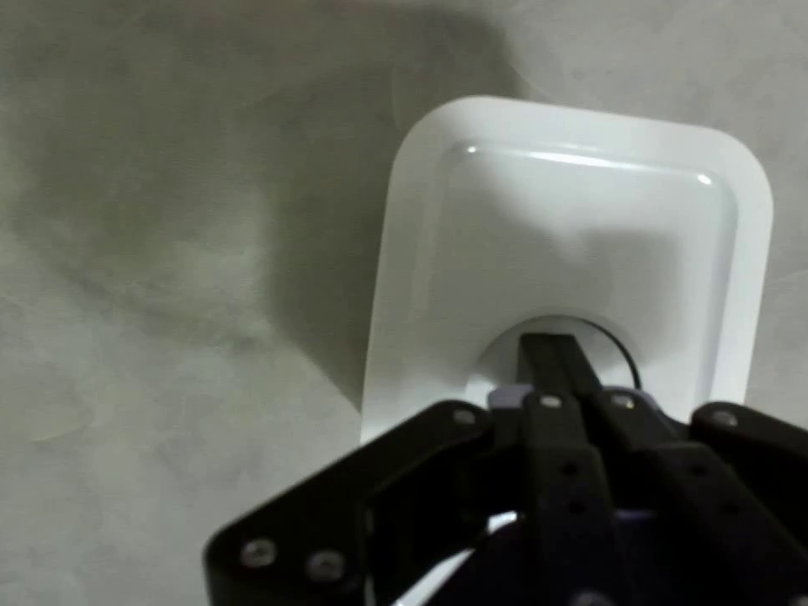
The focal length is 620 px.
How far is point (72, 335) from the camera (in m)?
0.32
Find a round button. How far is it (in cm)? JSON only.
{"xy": [503, 363], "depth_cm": 17.2}
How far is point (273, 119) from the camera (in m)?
0.31
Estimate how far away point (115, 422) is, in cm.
32.9
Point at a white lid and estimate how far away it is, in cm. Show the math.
Location: (560, 211)
Edge pixels: (378, 264), (759, 308)
Size in pixels = sqrt((759 - 378)**2 + (308 - 264)**2) = 384 px
True size ~ 10.4 cm
Depth = focal length * true size / size in pixels = 620 * 10.4 / 384 = 16.8 cm
